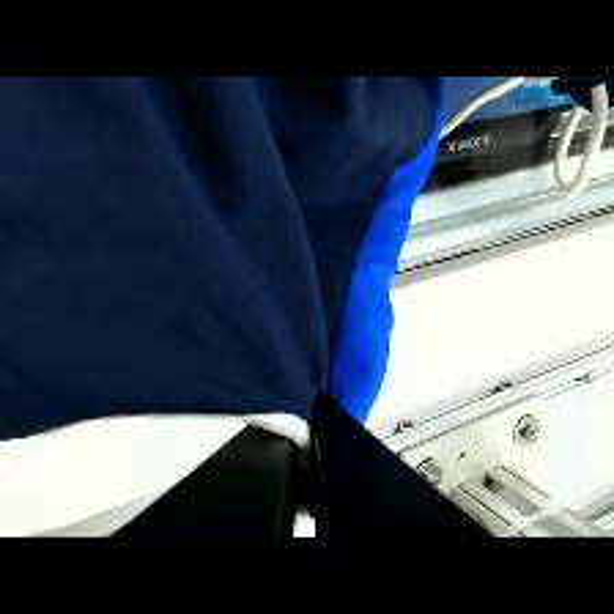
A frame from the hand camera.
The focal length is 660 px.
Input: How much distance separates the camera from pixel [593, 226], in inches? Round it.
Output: I'd say 15 in.
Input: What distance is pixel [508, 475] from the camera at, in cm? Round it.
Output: 40 cm from the camera.
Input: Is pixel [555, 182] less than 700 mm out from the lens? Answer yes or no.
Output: yes
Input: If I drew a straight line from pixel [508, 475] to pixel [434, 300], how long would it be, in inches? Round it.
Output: My estimate is 5 in.
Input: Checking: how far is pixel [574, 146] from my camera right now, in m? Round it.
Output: Looks like 0.36 m.
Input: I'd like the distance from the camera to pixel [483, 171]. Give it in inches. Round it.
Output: I'd estimate 13 in.
